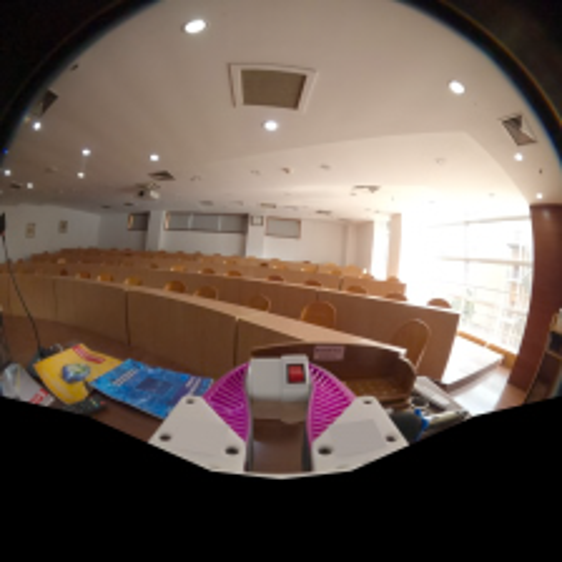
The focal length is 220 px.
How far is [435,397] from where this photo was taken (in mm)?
399

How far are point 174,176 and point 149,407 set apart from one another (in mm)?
3604

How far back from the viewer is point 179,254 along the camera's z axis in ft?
18.352

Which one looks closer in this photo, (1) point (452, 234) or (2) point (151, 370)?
(2) point (151, 370)

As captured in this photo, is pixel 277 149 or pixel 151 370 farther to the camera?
pixel 277 149

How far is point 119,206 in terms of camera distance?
4.947 metres

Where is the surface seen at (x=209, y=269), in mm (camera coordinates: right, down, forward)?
(-1344, -196, 3964)

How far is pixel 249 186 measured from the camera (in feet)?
12.106

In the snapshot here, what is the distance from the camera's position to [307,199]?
4358mm

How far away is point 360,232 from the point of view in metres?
6.478

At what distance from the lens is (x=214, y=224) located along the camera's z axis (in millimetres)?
6611

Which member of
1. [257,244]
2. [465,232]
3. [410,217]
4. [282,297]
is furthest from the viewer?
[257,244]

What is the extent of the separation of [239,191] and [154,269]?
2.174 metres

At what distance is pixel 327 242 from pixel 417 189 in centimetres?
408.7

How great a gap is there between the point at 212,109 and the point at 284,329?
1809mm

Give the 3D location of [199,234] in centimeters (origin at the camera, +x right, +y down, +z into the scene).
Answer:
(-261.5, -145.7, 658.6)

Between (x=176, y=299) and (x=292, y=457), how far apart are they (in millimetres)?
2038

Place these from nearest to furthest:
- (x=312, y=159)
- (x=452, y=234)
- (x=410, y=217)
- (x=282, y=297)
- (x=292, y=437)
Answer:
(x=292, y=437) → (x=312, y=159) → (x=282, y=297) → (x=452, y=234) → (x=410, y=217)

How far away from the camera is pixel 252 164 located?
260.1 cm

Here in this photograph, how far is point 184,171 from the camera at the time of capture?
2798 mm

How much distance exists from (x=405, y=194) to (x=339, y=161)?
1577 millimetres

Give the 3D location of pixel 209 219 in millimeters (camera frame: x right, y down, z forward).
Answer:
(-2303, -1945, 6606)

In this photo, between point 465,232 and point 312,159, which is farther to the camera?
point 465,232
